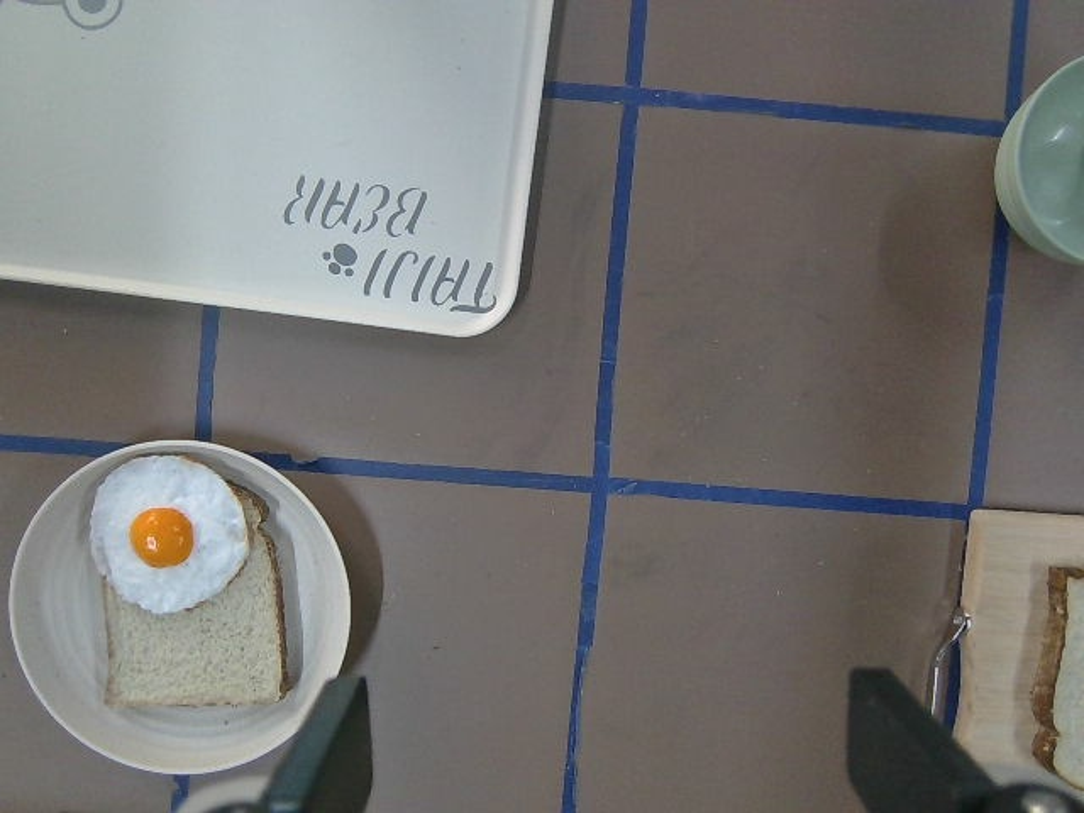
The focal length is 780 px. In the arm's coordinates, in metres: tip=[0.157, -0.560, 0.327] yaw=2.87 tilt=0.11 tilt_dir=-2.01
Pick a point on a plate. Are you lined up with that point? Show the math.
Plate: at (55, 600)
Where the gripper would land: (558, 507)
Offset right in the image ~ -0.303 m
Offset up in the image ~ -0.048 m
Image right, in the arm's axes = (cos(yaw), sin(yaw)) = (cos(2.87), sin(2.87)) = (-0.963, 0.268)
Image up, in the arm's axes = (-sin(yaw), cos(yaw)) = (-0.268, -0.963)
Move = offset right * image right + offset up * image up = -0.303 * (-0.963, 0.268) + (-0.048) * (-0.268, -0.963) = (0.305, -0.035) m
Goal = tip + move = (0.157, -0.560) + (0.305, -0.035) = (0.462, -0.595) m
Length of the move = sqrt(0.305**2 + (-0.035)**2) = 0.307 m
Lined up (within 0.02 m)? 0.307 >= 0.02, so no
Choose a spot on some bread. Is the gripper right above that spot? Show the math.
Bread: at (1059, 678)
Where the gripper would land: (558, 507)
Offset right in the image ~ 0.303 m
Offset up in the image ~ -0.110 m
Image right, in the arm's axes = (cos(yaw), sin(yaw)) = (cos(2.87), sin(2.87)) = (-0.963, 0.268)
Image up, in the arm's axes = (-sin(yaw), cos(yaw)) = (-0.268, -0.963)
Move = offset right * image right + offset up * image up = 0.303 * (-0.963, 0.268) + (-0.110) * (-0.268, -0.963) = (-0.262, 0.187) m
Goal = tip + move = (0.157, -0.560) + (-0.262, 0.187) = (-0.105, -0.373) m
Length of the move = sqrt((-0.262)**2 + 0.187**2) = 0.322 m
Lined up (within 0.02 m)? 0.322 >= 0.02, so no
